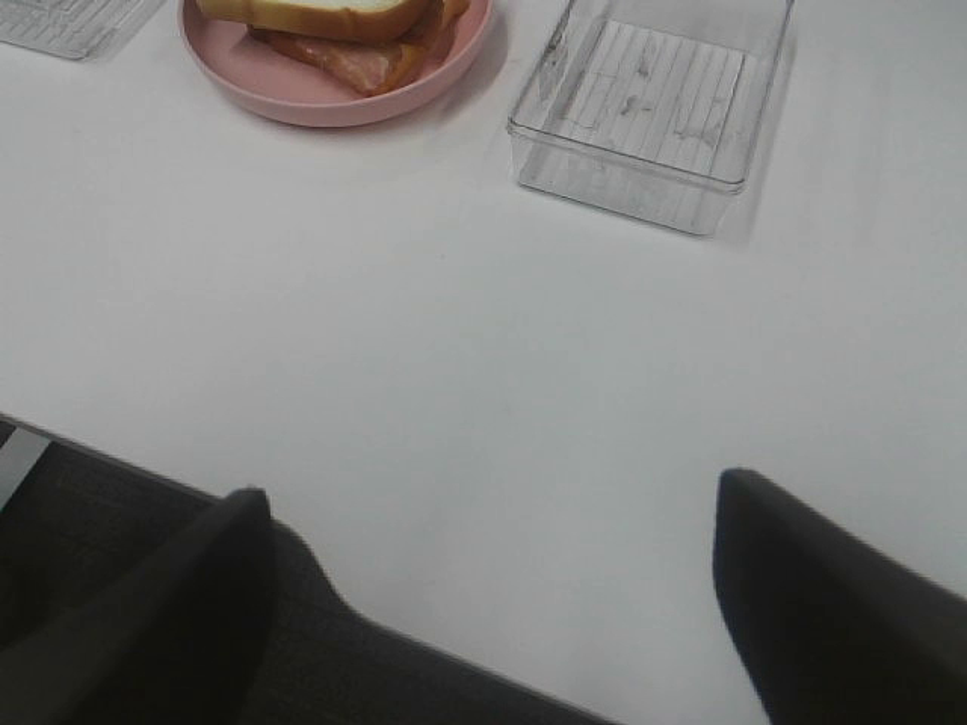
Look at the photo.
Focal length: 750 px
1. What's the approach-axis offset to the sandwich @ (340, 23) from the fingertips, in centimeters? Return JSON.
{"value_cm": 40.0}
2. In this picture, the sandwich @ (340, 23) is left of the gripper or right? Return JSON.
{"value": "left"}
